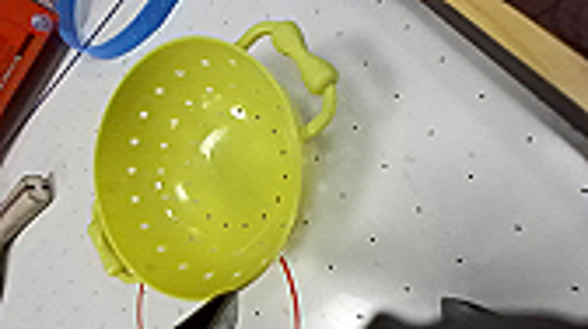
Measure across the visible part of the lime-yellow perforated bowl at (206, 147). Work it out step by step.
Physical size ≈ 13.1 cm
Opposite edges: (157, 284), (249, 30)
Size in the image = sqrt((249 - 157)^2 + (284 - 30)^2) = 270 px
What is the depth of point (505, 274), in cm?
12.1
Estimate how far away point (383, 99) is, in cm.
15.9
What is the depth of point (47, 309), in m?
0.269
